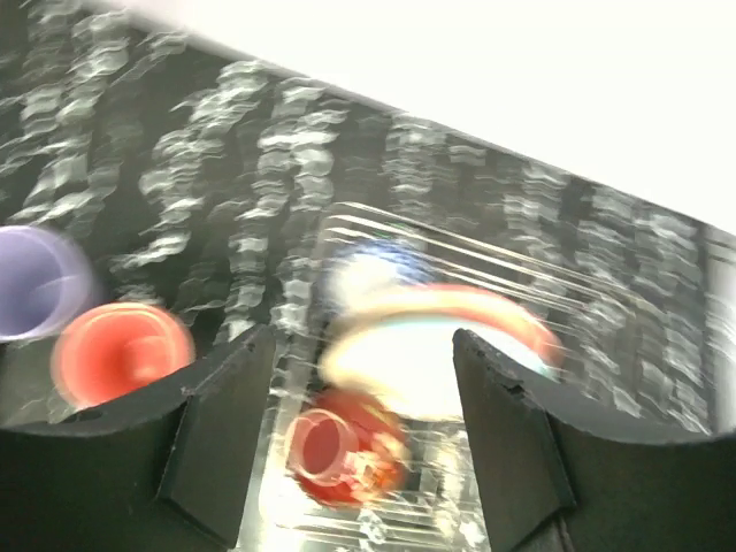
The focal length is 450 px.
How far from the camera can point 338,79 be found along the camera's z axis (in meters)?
0.584

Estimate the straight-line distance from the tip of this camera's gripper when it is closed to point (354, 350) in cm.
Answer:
25.1

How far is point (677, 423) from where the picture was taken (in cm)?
66.1

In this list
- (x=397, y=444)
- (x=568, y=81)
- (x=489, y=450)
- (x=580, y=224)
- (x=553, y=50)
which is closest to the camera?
(x=489, y=450)

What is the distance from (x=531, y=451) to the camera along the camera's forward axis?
82 mm

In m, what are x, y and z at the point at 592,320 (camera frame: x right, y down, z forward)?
(0.324, 0.058, 0.647)

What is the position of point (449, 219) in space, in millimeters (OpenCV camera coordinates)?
(107, -82, 603)

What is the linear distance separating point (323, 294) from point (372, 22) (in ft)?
1.003

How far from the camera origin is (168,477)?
7.2 centimetres

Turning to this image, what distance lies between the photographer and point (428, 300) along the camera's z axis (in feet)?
1.190

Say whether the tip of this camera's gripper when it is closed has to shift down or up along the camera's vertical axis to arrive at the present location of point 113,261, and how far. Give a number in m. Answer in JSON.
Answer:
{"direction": "up", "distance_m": 0.039}

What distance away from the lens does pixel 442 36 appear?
1.575 feet

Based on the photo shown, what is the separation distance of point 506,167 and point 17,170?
1.953 feet

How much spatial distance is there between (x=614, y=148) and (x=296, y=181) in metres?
0.440

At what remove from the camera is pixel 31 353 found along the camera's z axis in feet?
1.427

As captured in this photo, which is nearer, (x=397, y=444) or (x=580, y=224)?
(x=397, y=444)

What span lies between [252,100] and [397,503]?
512mm

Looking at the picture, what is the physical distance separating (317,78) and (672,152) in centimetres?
48.7

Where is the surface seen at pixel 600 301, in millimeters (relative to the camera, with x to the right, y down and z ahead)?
(341, 32, 657)

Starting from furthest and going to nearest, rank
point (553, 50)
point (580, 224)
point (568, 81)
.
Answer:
point (580, 224) > point (568, 81) > point (553, 50)

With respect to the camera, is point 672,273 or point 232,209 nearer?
point 232,209

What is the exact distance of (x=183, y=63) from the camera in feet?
1.742

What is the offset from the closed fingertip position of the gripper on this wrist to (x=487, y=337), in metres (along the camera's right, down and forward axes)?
(0.096, 0.027, 0.211)

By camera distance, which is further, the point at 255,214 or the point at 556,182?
the point at 556,182

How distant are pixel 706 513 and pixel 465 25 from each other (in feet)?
1.671

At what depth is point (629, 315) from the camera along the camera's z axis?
669 millimetres

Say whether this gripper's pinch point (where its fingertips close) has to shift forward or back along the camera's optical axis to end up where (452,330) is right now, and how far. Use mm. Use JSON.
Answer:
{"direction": "forward", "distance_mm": 206}
